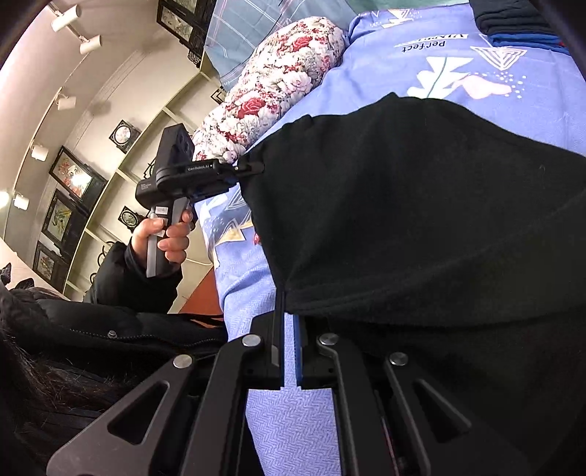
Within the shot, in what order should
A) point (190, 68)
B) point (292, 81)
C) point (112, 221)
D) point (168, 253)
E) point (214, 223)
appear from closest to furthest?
point (168, 253)
point (214, 223)
point (292, 81)
point (190, 68)
point (112, 221)

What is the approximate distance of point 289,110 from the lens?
564 millimetres

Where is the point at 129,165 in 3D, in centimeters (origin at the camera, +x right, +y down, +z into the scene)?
(-174.5, -80.1, 189.6)

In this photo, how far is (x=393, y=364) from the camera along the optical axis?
6.7 cm

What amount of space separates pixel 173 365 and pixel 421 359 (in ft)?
0.391

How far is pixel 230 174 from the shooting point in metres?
0.286

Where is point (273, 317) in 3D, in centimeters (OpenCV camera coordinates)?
(-0.9, 4.0, 10.9)

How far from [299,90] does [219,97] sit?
204.2cm

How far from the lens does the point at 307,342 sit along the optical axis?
0.297ft

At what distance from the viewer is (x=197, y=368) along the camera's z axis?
7.1 centimetres

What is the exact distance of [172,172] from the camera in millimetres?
246

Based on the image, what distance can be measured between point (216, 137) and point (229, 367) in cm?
61.4

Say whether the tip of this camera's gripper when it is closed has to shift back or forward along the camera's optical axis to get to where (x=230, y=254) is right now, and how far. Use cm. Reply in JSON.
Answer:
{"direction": "forward", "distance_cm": 14.8}

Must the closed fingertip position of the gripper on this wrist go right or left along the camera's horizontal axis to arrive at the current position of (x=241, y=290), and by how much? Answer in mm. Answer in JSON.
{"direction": "left", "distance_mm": 50}

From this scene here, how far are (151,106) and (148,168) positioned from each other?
0.697 metres

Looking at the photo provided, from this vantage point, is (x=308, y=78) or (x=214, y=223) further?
(x=308, y=78)

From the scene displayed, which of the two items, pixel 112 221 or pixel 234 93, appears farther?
pixel 112 221

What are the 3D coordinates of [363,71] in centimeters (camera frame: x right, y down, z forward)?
(15.9, -36.4, 37.3)

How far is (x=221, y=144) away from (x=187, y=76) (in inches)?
83.41

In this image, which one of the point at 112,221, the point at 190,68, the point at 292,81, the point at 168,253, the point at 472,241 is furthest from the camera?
the point at 112,221

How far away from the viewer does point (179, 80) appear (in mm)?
1743

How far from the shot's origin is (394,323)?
11.2cm

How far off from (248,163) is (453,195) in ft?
0.827

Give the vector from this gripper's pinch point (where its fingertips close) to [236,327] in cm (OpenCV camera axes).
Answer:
(-5.2, 4.7, 6.8)

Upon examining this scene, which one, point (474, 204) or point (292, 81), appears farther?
point (292, 81)

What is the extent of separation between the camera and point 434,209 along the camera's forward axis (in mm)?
133

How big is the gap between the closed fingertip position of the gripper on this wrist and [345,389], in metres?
0.074
